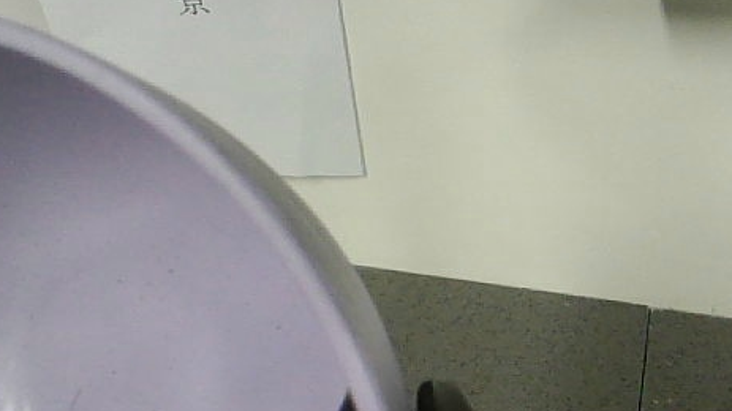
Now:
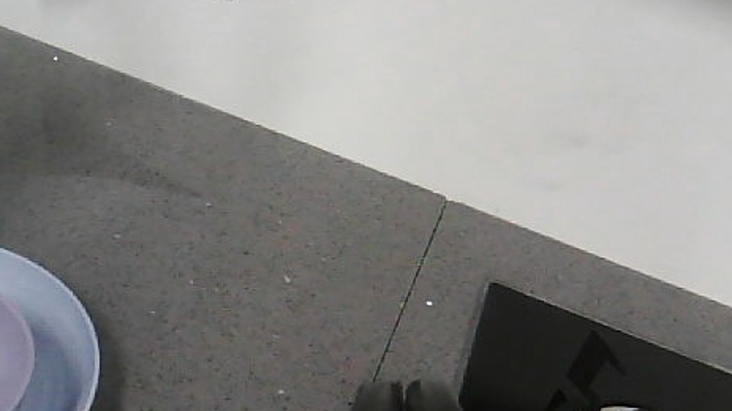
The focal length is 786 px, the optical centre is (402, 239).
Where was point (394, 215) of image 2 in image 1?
[594, 354]
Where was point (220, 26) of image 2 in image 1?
[359, 198]
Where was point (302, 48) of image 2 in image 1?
[446, 200]
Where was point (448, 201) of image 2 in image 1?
[651, 312]
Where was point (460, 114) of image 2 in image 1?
[640, 227]
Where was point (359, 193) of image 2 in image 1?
[549, 334]
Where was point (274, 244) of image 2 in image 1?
out of view
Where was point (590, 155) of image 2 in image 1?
out of view
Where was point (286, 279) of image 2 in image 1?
out of view
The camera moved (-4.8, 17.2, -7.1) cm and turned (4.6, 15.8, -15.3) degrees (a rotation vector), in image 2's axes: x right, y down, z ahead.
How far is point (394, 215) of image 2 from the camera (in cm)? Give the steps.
Same point in image 1: (594, 354)
Lens distortion: small
With the camera's turn undone = (594, 354) rotated by (-4.6, -15.8, 15.3) degrees = (332, 433)
Disparity in y = 433 - 215 = 218 px
Pixels from centre = 433 - 239 = 194 px
Depth = (focal length * move down - pixels from centre * move ahead) / disparity = (786 * 17.2 - 194 * (-7.1)) / 218 = (13519.2 - (-1377.4)) / 218 = 14896.6 / 218 = 68.3 cm
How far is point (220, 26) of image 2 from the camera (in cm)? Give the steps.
Same point in image 1: (359, 198)
Lens distortion: small
With the camera's turn undone = (359, 198) rotated by (-4.6, -15.8, 15.3) degrees = (140, 220)
Disparity in y = 220 - 26 = 194 px
Pixels from centre = 220 - 239 = -19 px
Depth = (focal length * move down - pixels from centre * move ahead) / disparity = (786 * 17.2 - (-19) * (-7.1)) / 194 = (13519.2 - 134.9) / 194 = 13384.3 / 194 = 69.0 cm
